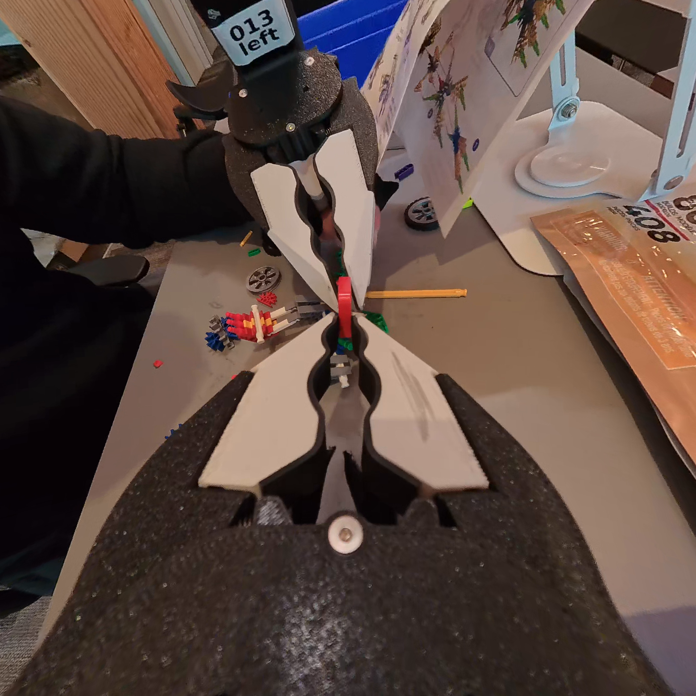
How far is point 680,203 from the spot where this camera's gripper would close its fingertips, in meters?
0.28

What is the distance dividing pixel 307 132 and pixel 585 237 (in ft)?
0.70

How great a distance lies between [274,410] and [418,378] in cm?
4.5

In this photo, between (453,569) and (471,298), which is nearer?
(453,569)

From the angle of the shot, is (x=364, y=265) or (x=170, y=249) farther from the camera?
(x=170, y=249)

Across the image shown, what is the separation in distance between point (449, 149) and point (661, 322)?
0.574ft

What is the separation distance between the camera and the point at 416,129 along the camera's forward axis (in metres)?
0.25

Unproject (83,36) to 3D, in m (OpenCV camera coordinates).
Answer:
(-0.495, -0.584, 0.547)

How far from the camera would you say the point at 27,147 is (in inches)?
11.14

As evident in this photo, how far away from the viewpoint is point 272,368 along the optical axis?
97mm

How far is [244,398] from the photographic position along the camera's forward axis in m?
0.09

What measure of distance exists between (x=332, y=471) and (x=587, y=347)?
0.19 meters

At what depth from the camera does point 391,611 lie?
43 mm

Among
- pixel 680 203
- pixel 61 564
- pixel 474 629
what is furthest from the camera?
pixel 61 564

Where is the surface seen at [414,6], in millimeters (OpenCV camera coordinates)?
(41, -212, 181)

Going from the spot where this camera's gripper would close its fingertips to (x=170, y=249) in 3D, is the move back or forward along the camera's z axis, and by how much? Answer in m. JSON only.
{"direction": "forward", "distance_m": 1.400}

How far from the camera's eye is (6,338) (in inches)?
10.38

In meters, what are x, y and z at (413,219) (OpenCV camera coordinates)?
(0.066, -0.130, 0.294)

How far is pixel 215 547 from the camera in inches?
1.94

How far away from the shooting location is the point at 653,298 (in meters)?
0.18

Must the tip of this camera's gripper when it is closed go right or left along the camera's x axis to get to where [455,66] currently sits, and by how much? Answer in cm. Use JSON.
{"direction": "right", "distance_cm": 7.4}

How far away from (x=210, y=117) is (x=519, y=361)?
1.788ft

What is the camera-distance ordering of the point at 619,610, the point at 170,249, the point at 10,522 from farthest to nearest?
1. the point at 170,249
2. the point at 10,522
3. the point at 619,610

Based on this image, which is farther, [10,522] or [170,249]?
[170,249]

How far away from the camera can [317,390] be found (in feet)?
0.33

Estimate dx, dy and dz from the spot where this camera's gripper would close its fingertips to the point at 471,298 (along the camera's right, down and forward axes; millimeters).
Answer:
(99, -25, 84)

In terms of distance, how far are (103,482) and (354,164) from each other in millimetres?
301
